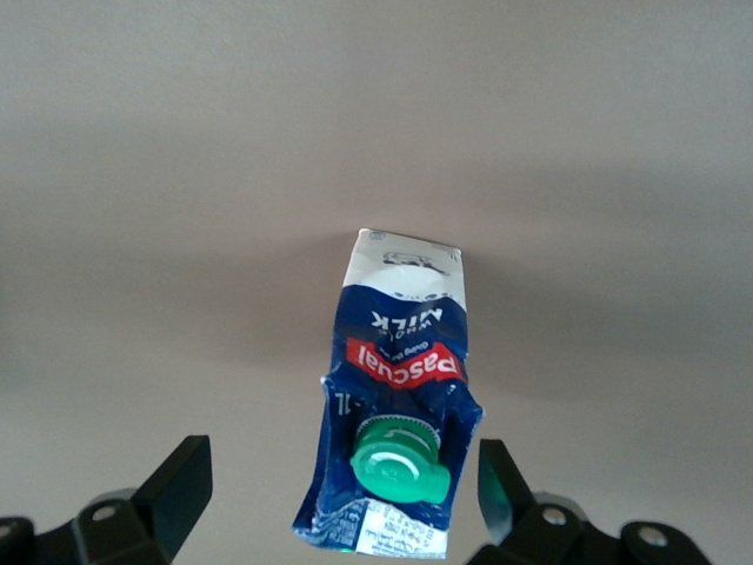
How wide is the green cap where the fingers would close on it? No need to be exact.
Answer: Around 31 millimetres, I'd say.
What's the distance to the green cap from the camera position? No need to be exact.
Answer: I'd estimate 156 millimetres.
